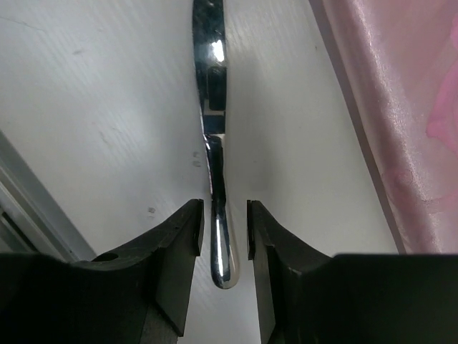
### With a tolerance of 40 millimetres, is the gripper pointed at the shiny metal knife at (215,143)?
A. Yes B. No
A. Yes

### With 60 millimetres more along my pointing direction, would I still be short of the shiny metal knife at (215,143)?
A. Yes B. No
B. No

